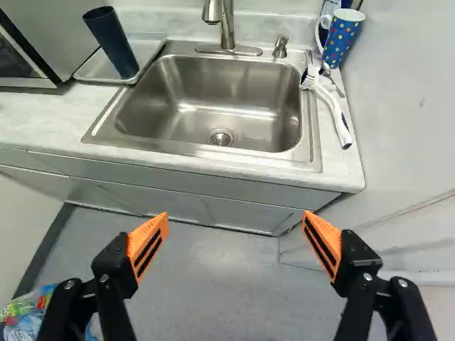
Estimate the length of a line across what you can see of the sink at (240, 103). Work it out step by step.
Physical span ≈ 61.6 cm
Edges: (119, 91), (315, 111)
Apparent span = √((315 − 119)² + (111 − 91)²) = 197 px
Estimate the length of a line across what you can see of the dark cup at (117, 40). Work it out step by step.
Physical span ≈ 7.7 cm
Edges: (102, 48), (126, 36)
Apparent span = √((126 − 102)² + (48 − 36)²) = 27 px
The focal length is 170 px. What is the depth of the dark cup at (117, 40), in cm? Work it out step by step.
Depth = focal length × physical span / apparent span = 170 × 7.7 / 27 = 48.5 cm
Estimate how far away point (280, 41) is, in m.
0.582
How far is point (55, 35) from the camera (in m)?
0.474
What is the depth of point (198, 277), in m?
1.060
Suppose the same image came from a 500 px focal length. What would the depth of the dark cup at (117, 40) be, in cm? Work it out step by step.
Depth = focal length × physical span / apparent span = 500 × 7.7 / 27 = 142.6 cm
